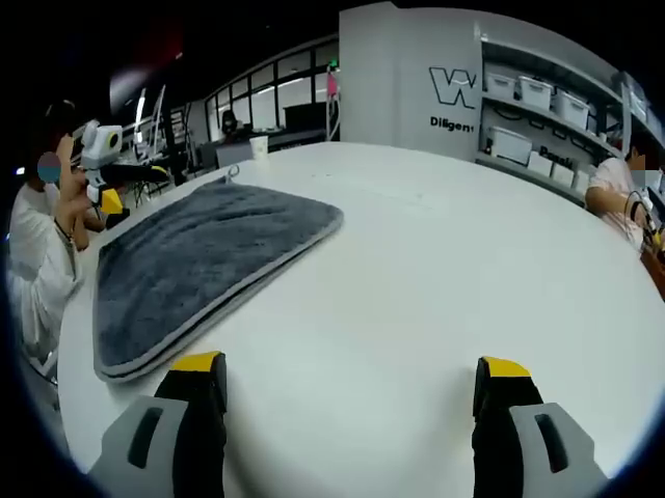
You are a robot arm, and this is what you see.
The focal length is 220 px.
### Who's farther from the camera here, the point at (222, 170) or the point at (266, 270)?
point at (222, 170)

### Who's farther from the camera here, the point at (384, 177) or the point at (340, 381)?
point at (384, 177)

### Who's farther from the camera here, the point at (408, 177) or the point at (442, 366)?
point at (408, 177)

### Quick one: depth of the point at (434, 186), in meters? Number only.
0.397

